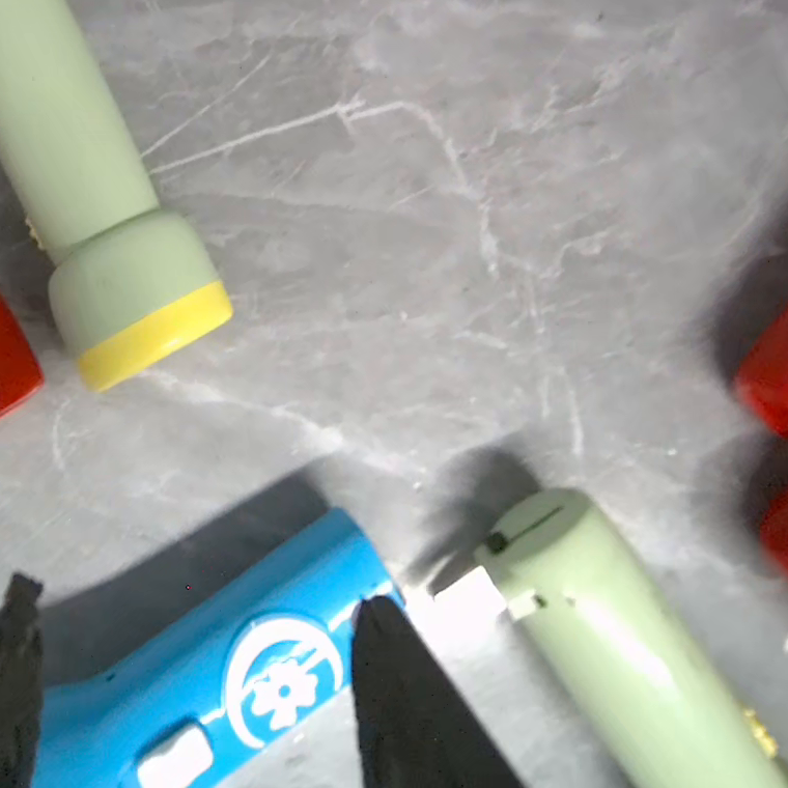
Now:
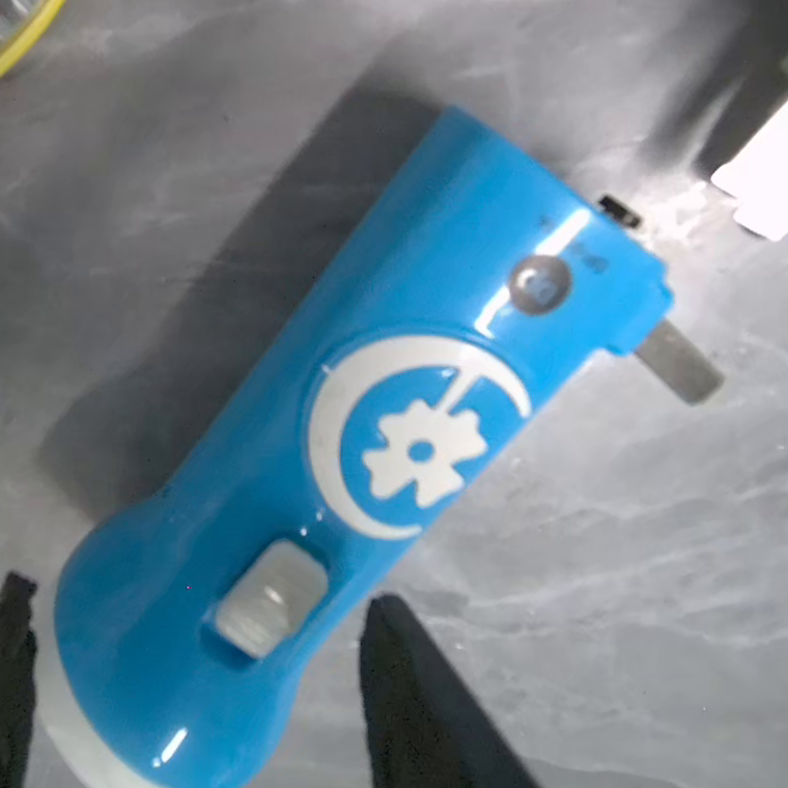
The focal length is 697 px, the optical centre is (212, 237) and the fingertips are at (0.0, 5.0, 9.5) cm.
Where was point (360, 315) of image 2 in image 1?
[278, 602]
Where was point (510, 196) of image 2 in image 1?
[365, 565]
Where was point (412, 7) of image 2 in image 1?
[329, 446]
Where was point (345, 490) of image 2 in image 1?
[238, 704]
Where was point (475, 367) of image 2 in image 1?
[324, 650]
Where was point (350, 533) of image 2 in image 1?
[231, 733]
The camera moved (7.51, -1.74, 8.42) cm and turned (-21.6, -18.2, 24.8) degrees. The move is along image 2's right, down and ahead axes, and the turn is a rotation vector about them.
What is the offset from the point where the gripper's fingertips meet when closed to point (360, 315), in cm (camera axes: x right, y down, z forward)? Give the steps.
In image 1: (278, 602)
Lens distortion: small
With the camera's turn undone = (278, 602) rotated by (21.6, 18.2, -24.8) degrees = (589, 231)
Disparity in x = 589 − 360 = 229 px
Pixels from centre = 589 − 212 = 377 px
Depth = (focal length × move right − pixels from centre × move ahead) ÷ disparity = (697 × 7.51 − 377 × 8.42) ÷ 229 = (5234.47 − 3174.34) ÷ 229 = 2060.13 ÷ 229 = 9.0 cm
Right of the camera = (x − centre x) × depth ÷ focal length = (360 − 212) × 9.0 ÷ 697 = 1.9 cm
Down from the camera = (y − centre y) × depth ÷ focal length = (315 − 237) × 9.0 ÷ 697 = 1.0 cm
From the fingertips = (right, down, depth) − fingertips = (1.9, 1.0, 9.0) − (0.0, 5.0, 9.5) = (1.9, -4.0, -0.5) cm
Between the fingers? no
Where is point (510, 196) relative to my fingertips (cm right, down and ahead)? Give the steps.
In image 1: (365, 565)
Lens distortion: small, but non-square pixels can throw off triangulation
Estimated depth ≈ 9.0 cm
Right of the camera = (x − centre x) × depth ÷ focal length = (510 − 212) × 9.0 ÷ 697 = 3.8 cm
Down from the camera = (y − centre y) × depth ÷ focal length = (196 − 237) × 9.0 ÷ 697 = -0.5 cm
From the fingertips = (right, down, depth) − fingertips = (3.8, -0.5, 9.0) − (0.0, 5.0, 9.5) = (3.8, -5.5, -0.5) cm
Between the fingers? no
